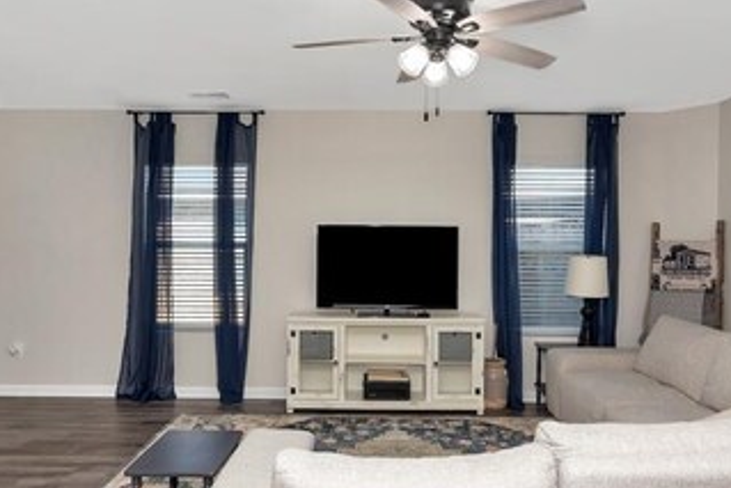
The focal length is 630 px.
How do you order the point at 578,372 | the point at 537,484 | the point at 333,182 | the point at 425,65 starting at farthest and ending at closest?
the point at 333,182 → the point at 578,372 → the point at 425,65 → the point at 537,484

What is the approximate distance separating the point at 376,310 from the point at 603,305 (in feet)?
6.54

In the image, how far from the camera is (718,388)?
3782 mm

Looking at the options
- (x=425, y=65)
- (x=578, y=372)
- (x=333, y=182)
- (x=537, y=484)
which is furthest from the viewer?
(x=333, y=182)

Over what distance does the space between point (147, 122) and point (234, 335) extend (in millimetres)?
2061

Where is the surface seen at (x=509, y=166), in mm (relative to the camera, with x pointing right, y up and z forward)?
(1276, 687, 5571)

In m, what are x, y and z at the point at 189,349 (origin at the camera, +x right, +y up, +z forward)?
(-1.61, -0.96, 5.70)

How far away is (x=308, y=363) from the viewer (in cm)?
532

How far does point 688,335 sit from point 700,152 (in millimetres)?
1981

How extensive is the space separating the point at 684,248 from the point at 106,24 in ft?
15.8

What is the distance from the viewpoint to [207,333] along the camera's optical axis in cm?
570

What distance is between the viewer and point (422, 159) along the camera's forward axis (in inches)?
225

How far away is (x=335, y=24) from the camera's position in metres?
3.34

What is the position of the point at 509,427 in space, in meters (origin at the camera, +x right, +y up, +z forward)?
(1.13, -1.44, 4.93)

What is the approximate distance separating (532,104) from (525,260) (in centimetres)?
139

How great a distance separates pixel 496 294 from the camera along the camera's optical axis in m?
5.60

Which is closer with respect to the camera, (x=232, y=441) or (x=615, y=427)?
(x=615, y=427)

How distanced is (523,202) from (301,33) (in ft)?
9.69

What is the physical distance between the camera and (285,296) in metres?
5.71

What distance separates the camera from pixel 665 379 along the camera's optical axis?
4399mm

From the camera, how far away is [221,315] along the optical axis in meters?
5.55

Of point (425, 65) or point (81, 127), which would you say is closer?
point (425, 65)

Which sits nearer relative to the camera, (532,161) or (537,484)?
(537,484)
